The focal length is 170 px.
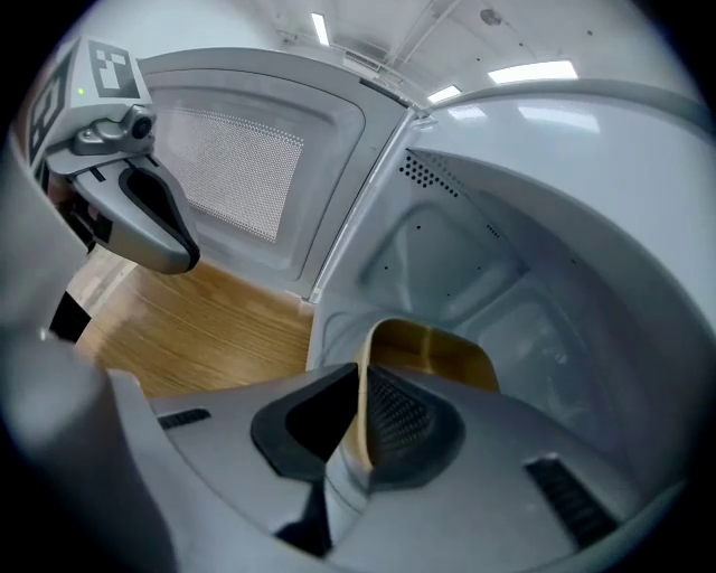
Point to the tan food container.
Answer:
[431, 347]

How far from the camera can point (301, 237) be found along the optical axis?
186 mm

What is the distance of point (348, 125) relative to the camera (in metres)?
0.108

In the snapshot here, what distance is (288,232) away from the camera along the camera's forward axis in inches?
7.27

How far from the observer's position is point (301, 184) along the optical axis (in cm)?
14.8

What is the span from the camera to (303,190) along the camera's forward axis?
0.152 m

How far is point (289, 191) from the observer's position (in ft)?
0.510

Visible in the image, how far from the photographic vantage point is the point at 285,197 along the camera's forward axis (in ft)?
0.524
